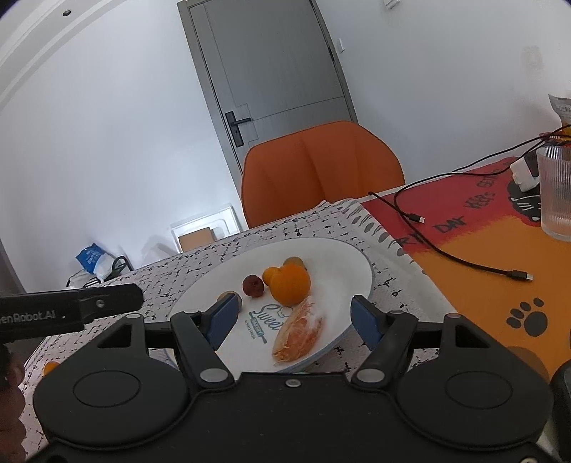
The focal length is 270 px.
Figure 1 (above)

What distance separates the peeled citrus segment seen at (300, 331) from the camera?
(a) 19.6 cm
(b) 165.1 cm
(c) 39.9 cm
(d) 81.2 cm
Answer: (a) 19.6 cm
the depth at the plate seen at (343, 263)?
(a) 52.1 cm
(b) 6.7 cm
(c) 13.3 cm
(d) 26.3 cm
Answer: (d) 26.3 cm
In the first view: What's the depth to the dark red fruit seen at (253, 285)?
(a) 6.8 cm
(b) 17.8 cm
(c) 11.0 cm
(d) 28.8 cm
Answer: (d) 28.8 cm
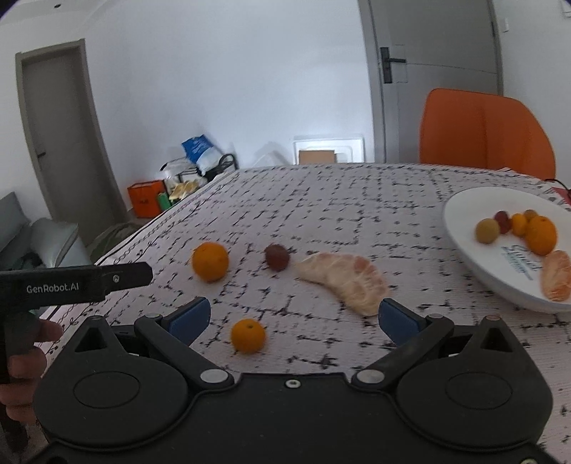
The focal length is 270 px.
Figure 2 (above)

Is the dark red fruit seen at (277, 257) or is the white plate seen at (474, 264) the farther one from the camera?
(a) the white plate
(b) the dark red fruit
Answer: (b) the dark red fruit
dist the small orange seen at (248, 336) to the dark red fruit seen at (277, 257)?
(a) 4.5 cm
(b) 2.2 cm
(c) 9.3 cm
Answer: (c) 9.3 cm
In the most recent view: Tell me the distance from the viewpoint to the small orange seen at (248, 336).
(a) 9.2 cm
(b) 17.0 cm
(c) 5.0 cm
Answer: (b) 17.0 cm
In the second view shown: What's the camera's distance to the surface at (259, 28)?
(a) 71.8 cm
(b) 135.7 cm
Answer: (b) 135.7 cm
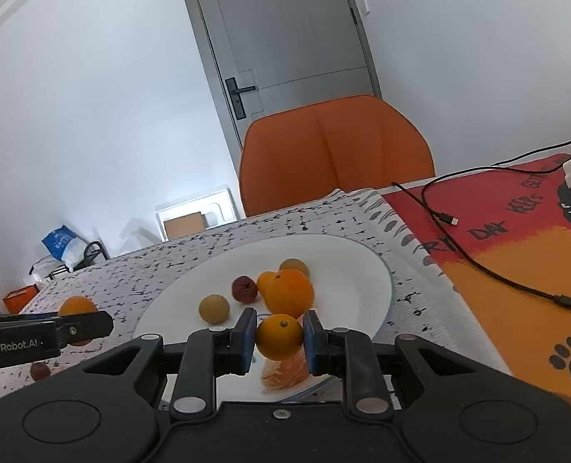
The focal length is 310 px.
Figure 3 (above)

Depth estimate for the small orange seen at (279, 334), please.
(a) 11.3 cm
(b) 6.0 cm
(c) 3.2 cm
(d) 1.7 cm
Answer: (a) 11.3 cm
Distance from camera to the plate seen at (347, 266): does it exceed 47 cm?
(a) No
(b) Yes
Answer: (a) No
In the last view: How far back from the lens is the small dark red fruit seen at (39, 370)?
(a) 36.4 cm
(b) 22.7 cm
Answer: (b) 22.7 cm
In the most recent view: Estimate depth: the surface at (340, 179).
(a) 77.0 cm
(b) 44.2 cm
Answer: (a) 77.0 cm
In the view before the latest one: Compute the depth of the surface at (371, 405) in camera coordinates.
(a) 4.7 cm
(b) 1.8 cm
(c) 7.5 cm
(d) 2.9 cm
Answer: (a) 4.7 cm
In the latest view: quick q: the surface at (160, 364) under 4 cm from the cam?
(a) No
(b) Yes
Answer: (a) No
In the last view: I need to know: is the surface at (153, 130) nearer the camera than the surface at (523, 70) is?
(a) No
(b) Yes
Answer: (a) No
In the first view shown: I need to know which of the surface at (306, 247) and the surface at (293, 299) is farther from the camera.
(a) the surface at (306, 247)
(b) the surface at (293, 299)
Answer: (a) the surface at (306, 247)
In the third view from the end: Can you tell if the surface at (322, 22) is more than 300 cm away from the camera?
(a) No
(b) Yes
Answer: (a) No
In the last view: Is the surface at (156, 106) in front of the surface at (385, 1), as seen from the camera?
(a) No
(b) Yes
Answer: (a) No
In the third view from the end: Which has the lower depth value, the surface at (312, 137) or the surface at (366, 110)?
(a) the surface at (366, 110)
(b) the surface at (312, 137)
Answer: (b) the surface at (312, 137)
